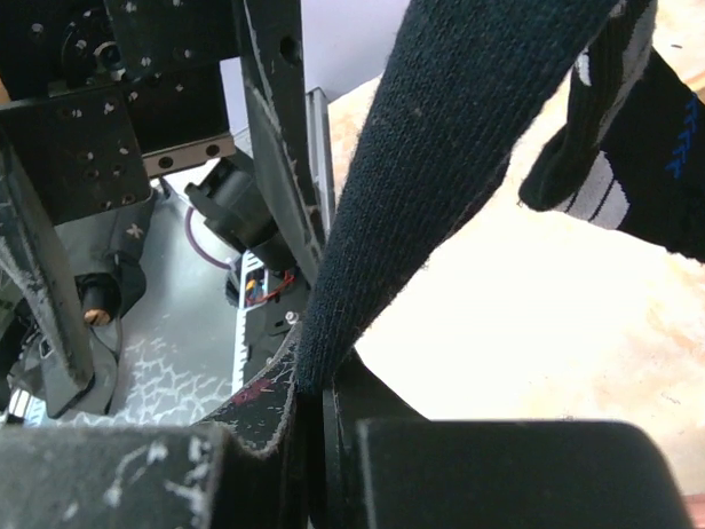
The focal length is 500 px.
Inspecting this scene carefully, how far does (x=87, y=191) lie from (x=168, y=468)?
0.591ft

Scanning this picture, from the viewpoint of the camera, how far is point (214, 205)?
17.88 inches

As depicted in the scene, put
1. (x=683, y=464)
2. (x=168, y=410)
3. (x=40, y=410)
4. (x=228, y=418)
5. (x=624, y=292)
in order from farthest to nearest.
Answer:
(x=40, y=410)
(x=168, y=410)
(x=624, y=292)
(x=683, y=464)
(x=228, y=418)

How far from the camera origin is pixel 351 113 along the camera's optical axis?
2.213ft

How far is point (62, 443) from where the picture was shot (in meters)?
0.031

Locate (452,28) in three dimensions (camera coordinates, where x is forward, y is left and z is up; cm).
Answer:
(6.7, -1.3, 3.2)

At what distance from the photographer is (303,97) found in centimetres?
16.2

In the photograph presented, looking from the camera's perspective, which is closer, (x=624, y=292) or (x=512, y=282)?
(x=624, y=292)

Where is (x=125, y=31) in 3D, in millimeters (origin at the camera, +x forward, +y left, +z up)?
(155, 73, 75)

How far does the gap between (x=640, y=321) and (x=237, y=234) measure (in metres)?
0.340

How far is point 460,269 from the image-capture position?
0.454 m

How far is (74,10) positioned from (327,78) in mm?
620

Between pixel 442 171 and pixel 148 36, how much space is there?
0.131 meters

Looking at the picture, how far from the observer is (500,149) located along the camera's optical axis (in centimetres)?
7.4

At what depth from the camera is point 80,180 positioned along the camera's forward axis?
7.02 inches

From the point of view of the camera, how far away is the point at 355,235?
0.269 feet

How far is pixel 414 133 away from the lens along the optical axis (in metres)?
0.073

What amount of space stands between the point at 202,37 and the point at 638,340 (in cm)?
33.6

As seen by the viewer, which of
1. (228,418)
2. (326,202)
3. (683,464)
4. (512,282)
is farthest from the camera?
(326,202)

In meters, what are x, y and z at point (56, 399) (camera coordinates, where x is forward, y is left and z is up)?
(0.629, 0.387, -0.176)

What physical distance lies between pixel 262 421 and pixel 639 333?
348 mm

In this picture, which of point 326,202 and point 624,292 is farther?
point 326,202

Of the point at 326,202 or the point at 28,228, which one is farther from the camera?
the point at 326,202
